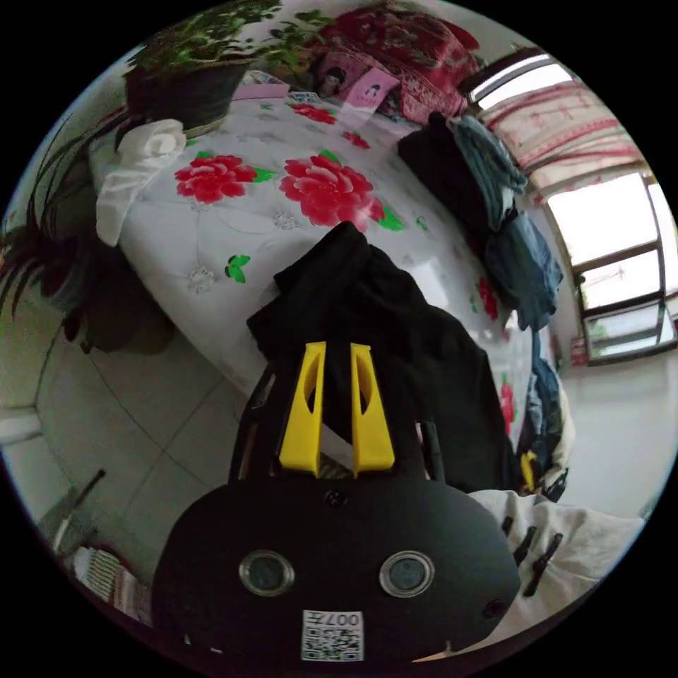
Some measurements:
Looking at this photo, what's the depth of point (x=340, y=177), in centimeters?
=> 33.1 centimeters.
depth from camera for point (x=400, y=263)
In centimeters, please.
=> 36.5 centimeters.
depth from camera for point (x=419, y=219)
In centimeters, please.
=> 43.5 centimeters.
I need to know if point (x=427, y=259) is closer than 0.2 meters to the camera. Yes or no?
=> No.
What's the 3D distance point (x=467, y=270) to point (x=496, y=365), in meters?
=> 0.323 meters.
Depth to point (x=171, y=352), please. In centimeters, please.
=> 84.2 centimeters.
